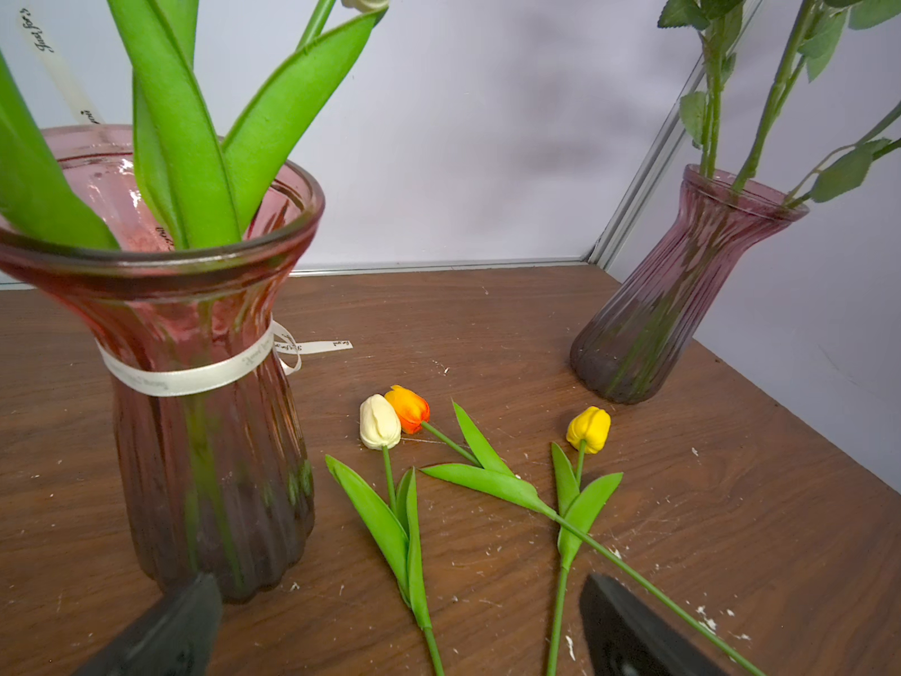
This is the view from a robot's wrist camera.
Which direction, right or left as seen by the camera, moves the yellow tulip at (591, 426) horizontally farther from the orange tulip at (411, 407)?
[A] right
[B] left
[A]
Seen by the camera, which item is not farther right, the orange tulip at (411, 407) or the yellow tulip at (591, 426)?
[A] the orange tulip
[B] the yellow tulip
[A]
